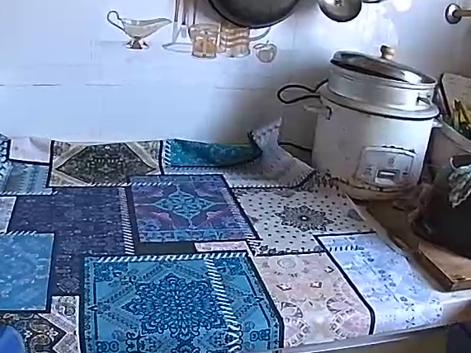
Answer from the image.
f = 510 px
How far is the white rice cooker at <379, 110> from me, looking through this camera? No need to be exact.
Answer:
Roughly 93 centimeters.
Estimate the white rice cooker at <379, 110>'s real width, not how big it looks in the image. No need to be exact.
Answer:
Roughly 24 centimeters.
